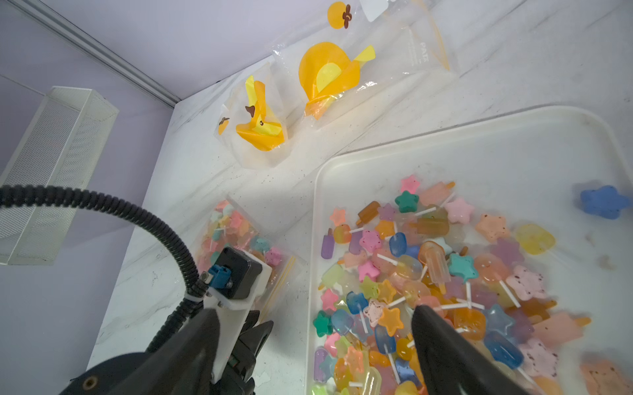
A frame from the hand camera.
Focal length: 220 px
left/right shift for the white tray at (522, 162): right 19.2 cm
end effector line-up move for the ziploc bag at (341, 58): right 3.9 cm; up 10.6 cm
Own-frame vertical gripper shift toward the white tray at (522, 162): up
forward fingertip travel left to the ziploc bag at (341, 58): 29.5 cm
